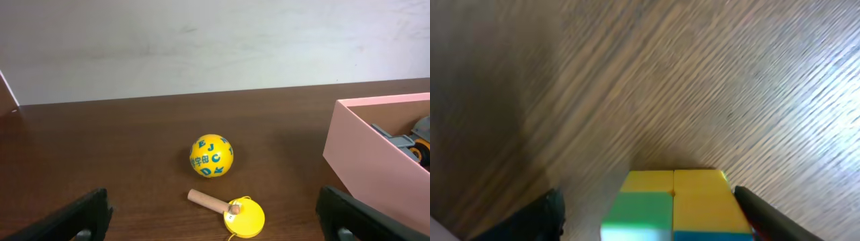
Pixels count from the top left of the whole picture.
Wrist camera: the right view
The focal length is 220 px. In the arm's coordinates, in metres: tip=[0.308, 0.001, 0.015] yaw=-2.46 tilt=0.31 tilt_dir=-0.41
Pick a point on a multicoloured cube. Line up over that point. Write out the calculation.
Multicoloured cube: pixel (700, 200)
Going straight down, the gripper lands at: (642, 199)
Offset right in the picture ≈ 0.023 m
Offset up in the picture ≈ 0.006 m
Picture right, in the arm's axes = (cos(yaw), sin(yaw)) = (cos(-2.46), sin(-2.46)) = (-0.777, -0.630)
Picture up, in the arm's axes = (-sin(yaw), cos(yaw)) = (0.630, -0.777)
Move = offset right × picture right + offset up × picture up = 0.023 × (-0.777, -0.630) + 0.006 × (0.630, -0.777) = (-0.014, -0.019) m
Goal = tip + move = (0.308, 0.001) + (-0.014, -0.019) = (0.294, -0.018) m
Length of the move = √((-0.014)² + (-0.019)²) = 0.024 m
Already lined up (within 0.02 m)? 0.024 ≥ 0.02, so no
